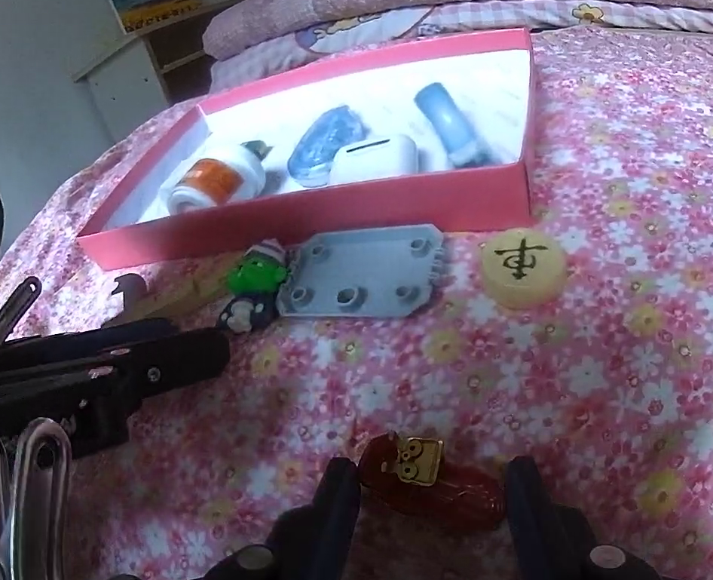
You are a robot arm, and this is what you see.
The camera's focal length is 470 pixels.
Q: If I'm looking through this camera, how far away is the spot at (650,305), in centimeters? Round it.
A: Close to 13 centimeters.
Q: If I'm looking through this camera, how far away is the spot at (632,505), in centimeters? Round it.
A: Close to 10 centimeters.
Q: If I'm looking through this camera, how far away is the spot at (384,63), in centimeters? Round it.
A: Close to 31 centimeters.
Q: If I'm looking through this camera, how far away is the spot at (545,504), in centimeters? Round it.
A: Close to 8 centimeters.
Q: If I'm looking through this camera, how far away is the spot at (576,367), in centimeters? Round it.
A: Close to 13 centimeters.
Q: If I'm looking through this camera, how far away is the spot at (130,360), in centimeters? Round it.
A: Close to 13 centimeters.
